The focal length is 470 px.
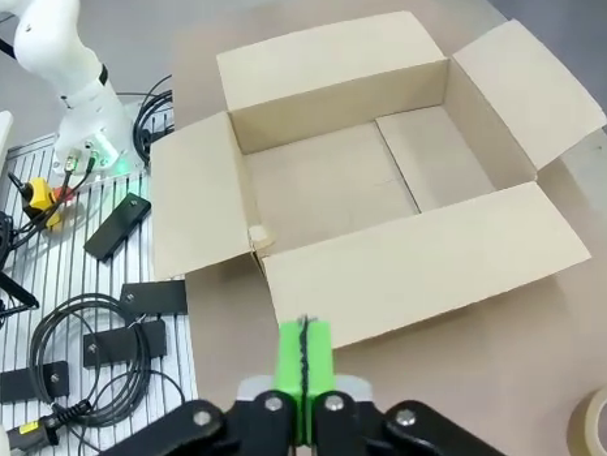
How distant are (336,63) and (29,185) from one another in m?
0.647

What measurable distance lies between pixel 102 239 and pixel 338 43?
1.830 ft

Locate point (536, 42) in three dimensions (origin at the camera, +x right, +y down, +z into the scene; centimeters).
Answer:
(33.7, -26.4, 57.5)

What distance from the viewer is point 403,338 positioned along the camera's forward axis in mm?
539

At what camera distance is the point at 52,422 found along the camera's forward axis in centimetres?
61.2

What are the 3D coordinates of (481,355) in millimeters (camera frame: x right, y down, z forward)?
(212, 151, 513)

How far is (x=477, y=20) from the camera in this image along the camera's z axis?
7.611 feet

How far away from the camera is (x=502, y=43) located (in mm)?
606

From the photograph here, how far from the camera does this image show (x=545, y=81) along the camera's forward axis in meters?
0.548

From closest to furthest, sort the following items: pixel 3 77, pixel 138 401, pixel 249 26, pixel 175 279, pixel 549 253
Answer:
pixel 549 253 → pixel 138 401 → pixel 175 279 → pixel 249 26 → pixel 3 77

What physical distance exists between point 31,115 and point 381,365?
2619mm

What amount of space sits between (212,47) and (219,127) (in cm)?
39.4

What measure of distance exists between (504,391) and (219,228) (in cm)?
38.4

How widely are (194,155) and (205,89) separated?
291 millimetres

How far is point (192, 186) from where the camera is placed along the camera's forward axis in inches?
22.62

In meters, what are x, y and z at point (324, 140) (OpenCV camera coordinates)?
(0.035, -0.139, 0.726)

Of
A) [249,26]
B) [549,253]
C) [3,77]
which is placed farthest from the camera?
[3,77]

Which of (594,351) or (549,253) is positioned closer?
(549,253)

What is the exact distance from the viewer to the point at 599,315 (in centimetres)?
51.4

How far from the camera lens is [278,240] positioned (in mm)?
632

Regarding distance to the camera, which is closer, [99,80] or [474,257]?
[474,257]

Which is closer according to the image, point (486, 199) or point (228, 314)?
point (486, 199)

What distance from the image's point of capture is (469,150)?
0.680 m
